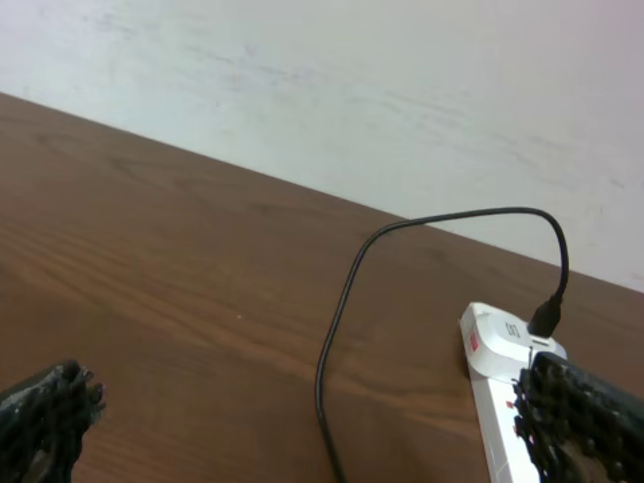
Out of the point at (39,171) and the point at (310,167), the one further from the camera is the point at (310,167).
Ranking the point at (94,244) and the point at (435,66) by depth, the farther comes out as the point at (435,66).
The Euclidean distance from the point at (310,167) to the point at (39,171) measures 33.6 cm.
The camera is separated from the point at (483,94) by 53.7 cm.
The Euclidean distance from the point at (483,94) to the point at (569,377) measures 51.9 cm.
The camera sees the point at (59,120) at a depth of 61.4 cm.
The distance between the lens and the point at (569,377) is 8.3 cm.
